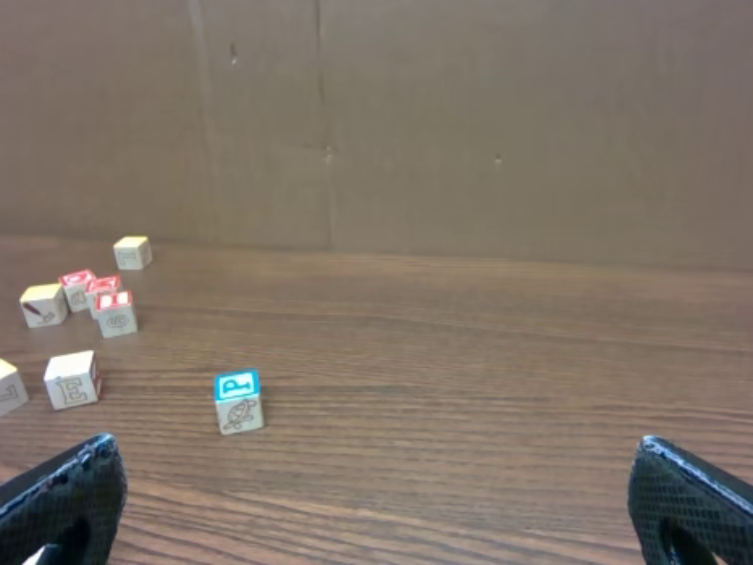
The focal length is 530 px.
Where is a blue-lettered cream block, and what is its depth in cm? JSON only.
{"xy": [236, 386], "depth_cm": 36.6}
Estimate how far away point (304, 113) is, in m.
0.587
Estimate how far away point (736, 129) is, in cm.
51.1
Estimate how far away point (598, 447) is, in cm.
34.8
